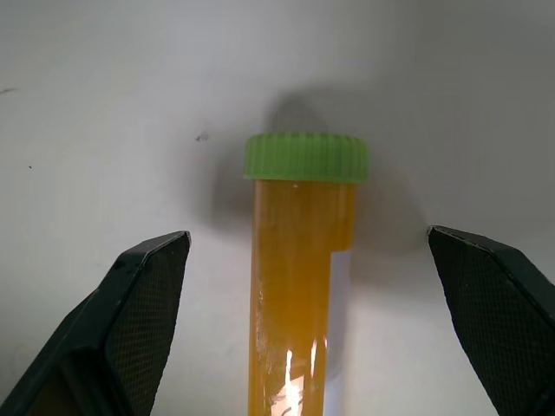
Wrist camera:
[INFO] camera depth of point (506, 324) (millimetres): 66
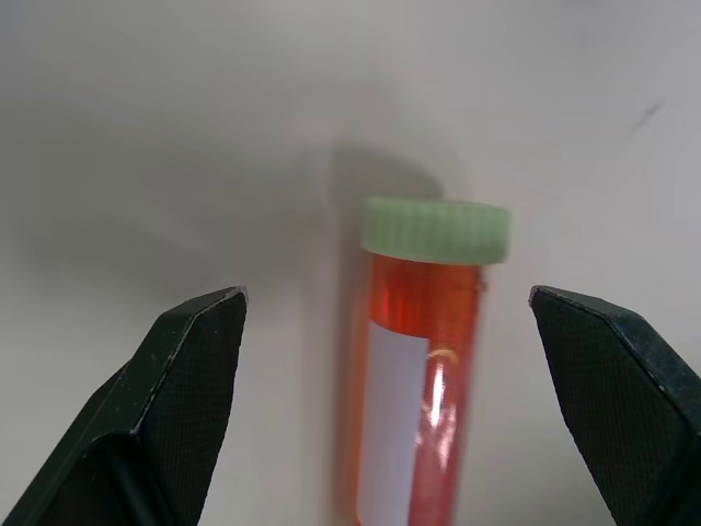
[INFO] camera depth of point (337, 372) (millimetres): 120
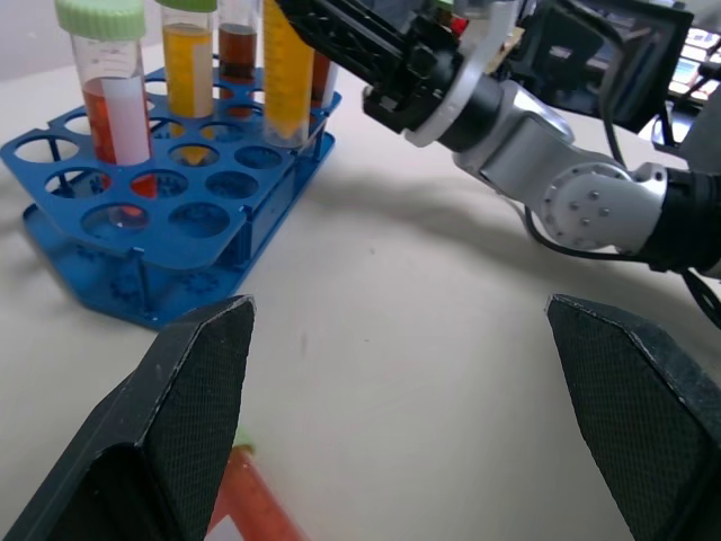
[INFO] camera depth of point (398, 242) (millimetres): 297
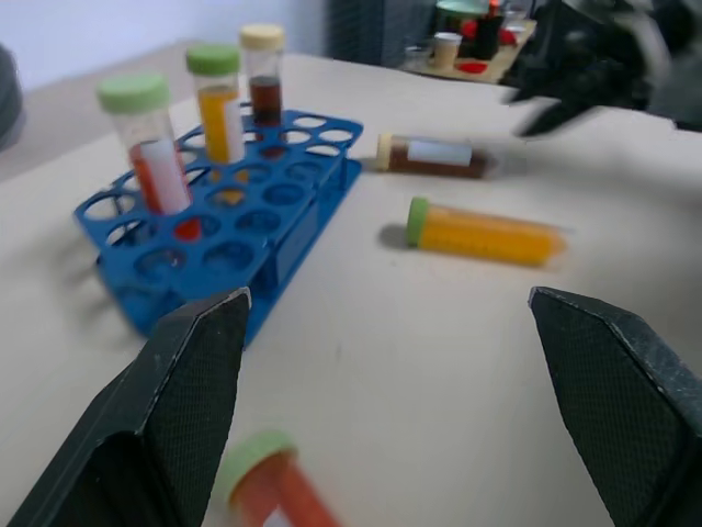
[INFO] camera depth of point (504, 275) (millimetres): 296
